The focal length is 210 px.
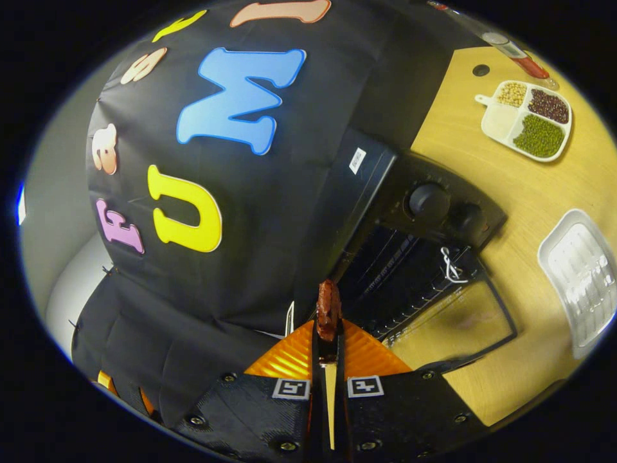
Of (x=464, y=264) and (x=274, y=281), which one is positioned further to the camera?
(x=274, y=281)

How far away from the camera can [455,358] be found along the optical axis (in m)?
0.179

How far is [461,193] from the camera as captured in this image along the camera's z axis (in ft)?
0.505

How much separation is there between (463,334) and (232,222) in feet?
2.048

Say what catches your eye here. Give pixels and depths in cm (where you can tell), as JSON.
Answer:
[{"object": "divided dish", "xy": [529, 119]}, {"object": "bottle", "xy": [516, 51]}, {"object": "white tray", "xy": [583, 280]}, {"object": "oven", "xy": [425, 212], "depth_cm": 15.8}, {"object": "food", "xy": [328, 310], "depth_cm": 11.0}]

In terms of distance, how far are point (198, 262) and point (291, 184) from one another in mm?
478

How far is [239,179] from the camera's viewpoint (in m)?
0.511

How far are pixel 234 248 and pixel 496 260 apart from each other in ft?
2.196

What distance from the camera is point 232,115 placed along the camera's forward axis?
41.0 centimetres

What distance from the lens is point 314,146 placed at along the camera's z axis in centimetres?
45.2

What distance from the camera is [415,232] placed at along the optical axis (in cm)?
18.1

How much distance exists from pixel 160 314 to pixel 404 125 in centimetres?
124.9

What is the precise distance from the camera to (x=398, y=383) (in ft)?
0.168

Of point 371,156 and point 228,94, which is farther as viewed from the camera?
point 228,94

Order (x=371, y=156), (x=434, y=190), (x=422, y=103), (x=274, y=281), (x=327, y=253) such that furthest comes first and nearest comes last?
(x=274, y=281), (x=422, y=103), (x=327, y=253), (x=371, y=156), (x=434, y=190)

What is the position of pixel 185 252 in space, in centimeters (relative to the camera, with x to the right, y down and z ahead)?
(-45.6, 8.3, 65.9)

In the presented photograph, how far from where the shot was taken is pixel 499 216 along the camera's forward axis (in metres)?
0.168

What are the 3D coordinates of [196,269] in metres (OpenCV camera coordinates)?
(-0.428, 0.158, 0.692)
